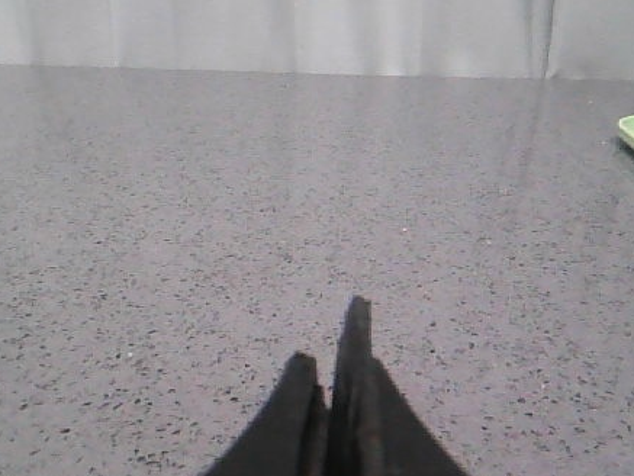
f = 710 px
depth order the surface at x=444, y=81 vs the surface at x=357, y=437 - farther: the surface at x=444, y=81
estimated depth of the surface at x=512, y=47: 73 cm
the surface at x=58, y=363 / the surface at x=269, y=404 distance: 19 cm
